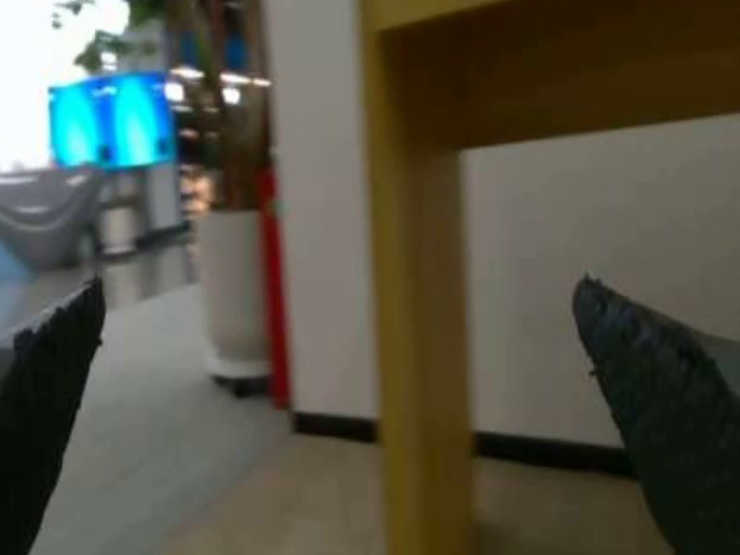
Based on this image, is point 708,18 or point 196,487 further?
point 196,487

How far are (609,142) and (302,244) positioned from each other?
0.74 meters

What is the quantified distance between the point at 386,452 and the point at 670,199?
75.9 cm

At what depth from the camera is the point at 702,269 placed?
3.897ft

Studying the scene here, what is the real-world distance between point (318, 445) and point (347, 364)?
18.0cm

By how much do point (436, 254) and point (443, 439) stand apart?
8.95 inches

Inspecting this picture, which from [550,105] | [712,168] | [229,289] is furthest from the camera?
[229,289]

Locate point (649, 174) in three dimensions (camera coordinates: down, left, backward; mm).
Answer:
(-152, -545, -1213)

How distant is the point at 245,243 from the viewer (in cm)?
179.6

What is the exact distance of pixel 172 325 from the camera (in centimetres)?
298.4

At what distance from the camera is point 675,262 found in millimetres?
1206

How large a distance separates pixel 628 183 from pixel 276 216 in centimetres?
93.9

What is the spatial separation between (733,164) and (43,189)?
532.9cm

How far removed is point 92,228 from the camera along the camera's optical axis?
214.03 inches

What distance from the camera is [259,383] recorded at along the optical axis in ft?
6.22

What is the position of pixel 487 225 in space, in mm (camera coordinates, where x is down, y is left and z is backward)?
(-87, -260, -1350)

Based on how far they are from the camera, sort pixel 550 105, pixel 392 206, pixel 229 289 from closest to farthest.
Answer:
pixel 392 206
pixel 550 105
pixel 229 289

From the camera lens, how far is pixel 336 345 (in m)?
1.51

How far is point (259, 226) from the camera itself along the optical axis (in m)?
1.79

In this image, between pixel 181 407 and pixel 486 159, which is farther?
pixel 181 407

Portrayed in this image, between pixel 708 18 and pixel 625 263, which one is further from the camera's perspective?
pixel 625 263

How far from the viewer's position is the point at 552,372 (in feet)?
4.31

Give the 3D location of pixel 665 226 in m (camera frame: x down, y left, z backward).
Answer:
(-0.073, -0.574, -1.206)
